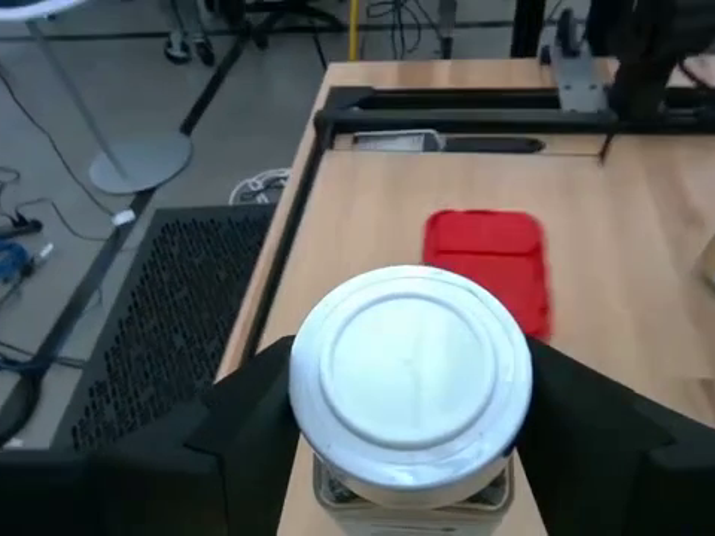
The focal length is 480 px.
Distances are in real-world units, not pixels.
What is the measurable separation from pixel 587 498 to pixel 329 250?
0.24 metres

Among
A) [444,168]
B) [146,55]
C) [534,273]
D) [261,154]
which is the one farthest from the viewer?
[146,55]

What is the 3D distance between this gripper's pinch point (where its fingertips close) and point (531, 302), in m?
0.08

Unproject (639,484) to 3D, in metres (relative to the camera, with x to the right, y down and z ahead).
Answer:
(0.035, 0.027, 0.058)

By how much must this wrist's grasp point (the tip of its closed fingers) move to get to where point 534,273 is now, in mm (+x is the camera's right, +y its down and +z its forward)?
(54, -18, 67)

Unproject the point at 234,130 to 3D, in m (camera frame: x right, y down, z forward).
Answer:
(-0.527, -0.590, 2.078)

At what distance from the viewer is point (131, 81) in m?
2.43

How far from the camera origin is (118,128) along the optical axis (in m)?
2.15

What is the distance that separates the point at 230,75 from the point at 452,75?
6.488 feet

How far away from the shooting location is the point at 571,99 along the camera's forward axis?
0.60 metres

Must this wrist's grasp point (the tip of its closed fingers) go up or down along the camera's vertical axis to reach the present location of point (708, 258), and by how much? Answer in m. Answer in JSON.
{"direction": "up", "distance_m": 0.029}

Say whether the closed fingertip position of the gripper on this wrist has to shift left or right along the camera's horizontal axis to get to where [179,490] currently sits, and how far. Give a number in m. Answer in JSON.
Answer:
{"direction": "left", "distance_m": 0.029}

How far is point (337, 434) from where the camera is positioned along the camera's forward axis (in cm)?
8.2

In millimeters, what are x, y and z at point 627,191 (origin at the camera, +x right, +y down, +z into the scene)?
(295, -84, 521)

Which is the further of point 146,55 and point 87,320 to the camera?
point 146,55

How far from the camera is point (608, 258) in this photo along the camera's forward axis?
46.5 centimetres

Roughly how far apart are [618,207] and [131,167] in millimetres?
1876

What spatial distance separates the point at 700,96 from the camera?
1.893ft

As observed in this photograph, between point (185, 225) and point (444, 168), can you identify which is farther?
point (185, 225)

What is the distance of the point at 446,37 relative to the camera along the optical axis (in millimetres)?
2194

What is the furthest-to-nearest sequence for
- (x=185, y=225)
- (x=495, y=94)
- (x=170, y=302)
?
(x=185, y=225), (x=170, y=302), (x=495, y=94)

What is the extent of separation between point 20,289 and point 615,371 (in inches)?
69.41

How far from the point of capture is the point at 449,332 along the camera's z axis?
0.09 metres

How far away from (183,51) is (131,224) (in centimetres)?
118.9

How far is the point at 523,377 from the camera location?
0.09m

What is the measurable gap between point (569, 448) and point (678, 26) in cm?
54.5

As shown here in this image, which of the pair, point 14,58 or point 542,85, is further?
point 14,58
